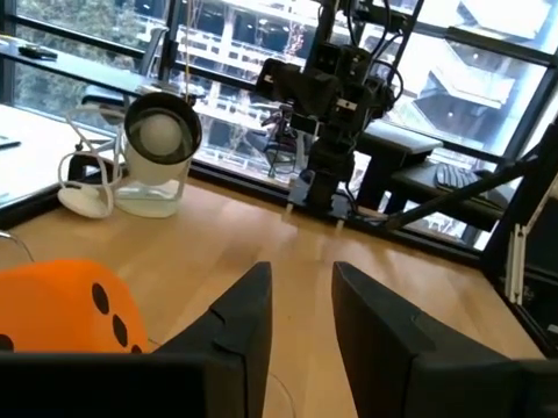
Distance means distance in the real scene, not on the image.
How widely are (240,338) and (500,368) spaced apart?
38 millimetres

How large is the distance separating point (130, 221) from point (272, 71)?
0.32 m

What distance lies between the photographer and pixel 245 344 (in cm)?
6.1

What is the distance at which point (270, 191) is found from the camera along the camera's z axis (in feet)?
2.73

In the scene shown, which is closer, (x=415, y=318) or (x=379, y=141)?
(x=415, y=318)

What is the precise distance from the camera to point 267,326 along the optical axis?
0.281 ft

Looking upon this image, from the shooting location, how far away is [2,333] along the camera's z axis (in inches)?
7.44

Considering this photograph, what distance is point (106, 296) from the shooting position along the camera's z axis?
221 millimetres

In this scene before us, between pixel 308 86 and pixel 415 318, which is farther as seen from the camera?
pixel 308 86

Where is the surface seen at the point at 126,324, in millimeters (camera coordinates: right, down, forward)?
(-97, 73, 232)

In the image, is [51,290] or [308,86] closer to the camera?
[51,290]

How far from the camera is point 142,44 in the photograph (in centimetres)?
287.0

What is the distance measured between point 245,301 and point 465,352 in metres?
0.04

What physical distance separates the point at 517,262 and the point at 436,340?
79.6cm

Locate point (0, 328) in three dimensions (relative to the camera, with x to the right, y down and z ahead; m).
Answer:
(-0.147, 0.063, 0.189)

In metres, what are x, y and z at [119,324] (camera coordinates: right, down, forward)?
(-0.098, 0.071, 0.224)

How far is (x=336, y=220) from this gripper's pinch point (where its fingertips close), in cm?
71.1

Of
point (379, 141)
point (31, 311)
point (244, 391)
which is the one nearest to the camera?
point (244, 391)

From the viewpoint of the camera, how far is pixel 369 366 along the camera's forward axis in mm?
77

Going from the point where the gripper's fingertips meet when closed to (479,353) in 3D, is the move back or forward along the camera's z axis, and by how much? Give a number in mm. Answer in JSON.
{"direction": "back", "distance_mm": 49}

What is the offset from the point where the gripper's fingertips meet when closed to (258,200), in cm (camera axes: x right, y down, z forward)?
(-5.1, -3.9, 71.0)

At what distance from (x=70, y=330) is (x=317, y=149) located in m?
0.62

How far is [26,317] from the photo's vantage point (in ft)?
0.63

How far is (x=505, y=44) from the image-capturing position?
2.59m

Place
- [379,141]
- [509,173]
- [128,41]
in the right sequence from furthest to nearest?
[128,41], [379,141], [509,173]

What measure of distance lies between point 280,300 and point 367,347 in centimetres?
40.8

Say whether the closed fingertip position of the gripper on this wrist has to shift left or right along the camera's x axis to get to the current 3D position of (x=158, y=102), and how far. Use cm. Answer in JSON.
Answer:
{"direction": "left", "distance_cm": 20.6}
